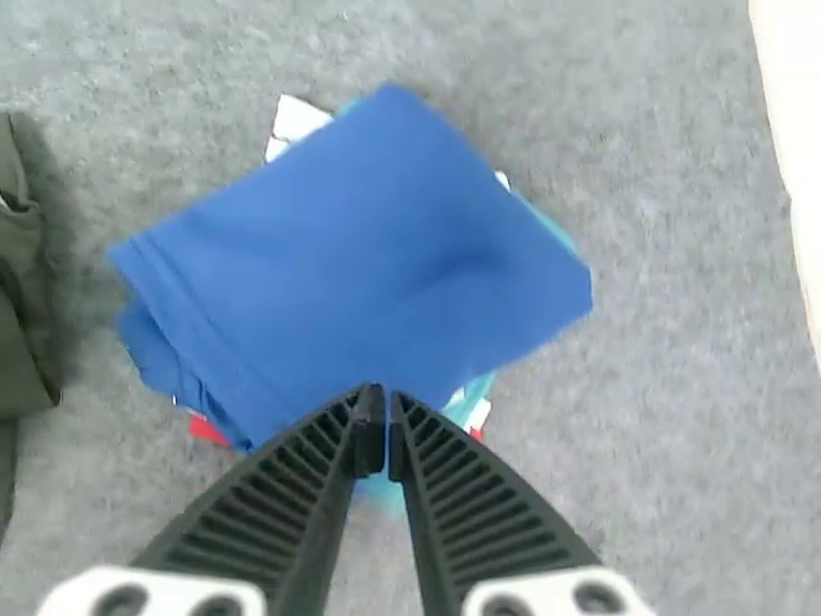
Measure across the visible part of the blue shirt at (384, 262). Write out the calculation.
Real size ≈ 17.0 cm
Edge pixels: (167, 393), (506, 189)
Size in the image = √((506 − 167)² + (393 − 189)²) = 396 px
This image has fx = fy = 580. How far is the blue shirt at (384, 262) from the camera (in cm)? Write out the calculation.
Depth = focal length × real size / size in the image = 580 × 17.0 / 396 = 24.9 cm
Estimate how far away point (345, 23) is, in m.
0.334
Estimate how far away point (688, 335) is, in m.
0.382
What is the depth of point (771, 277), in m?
0.405
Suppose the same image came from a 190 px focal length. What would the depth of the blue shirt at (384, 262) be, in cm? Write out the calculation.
Depth = focal length × real size / size in the image = 190 × 17.0 / 396 = 8.2 cm
